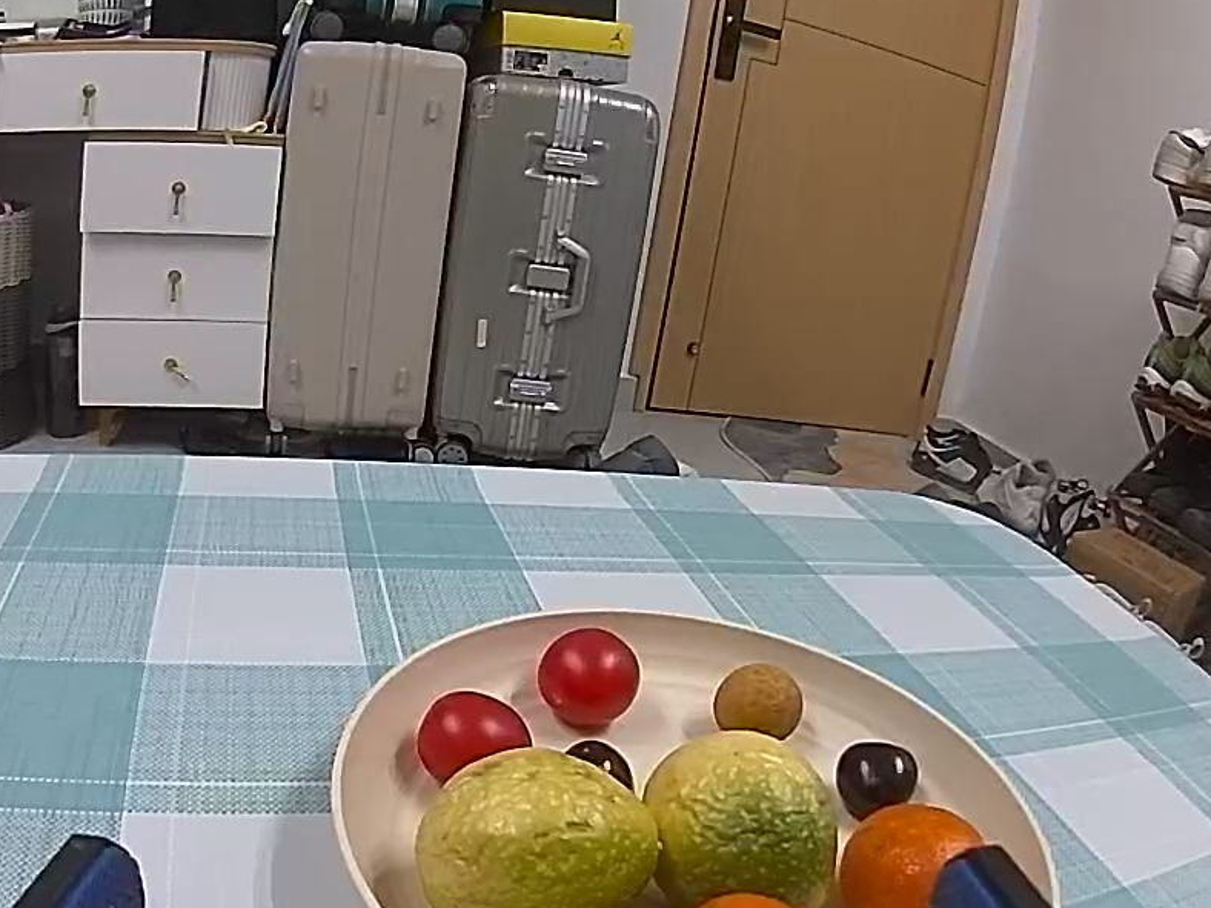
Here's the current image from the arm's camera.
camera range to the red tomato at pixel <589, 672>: 0.326m
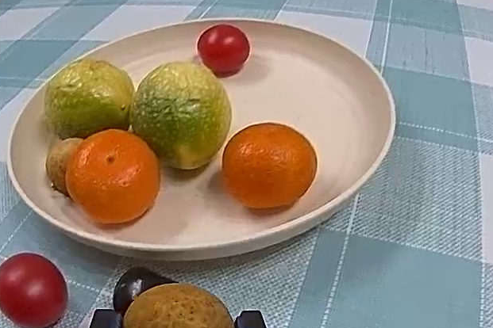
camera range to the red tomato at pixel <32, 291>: 0.182m
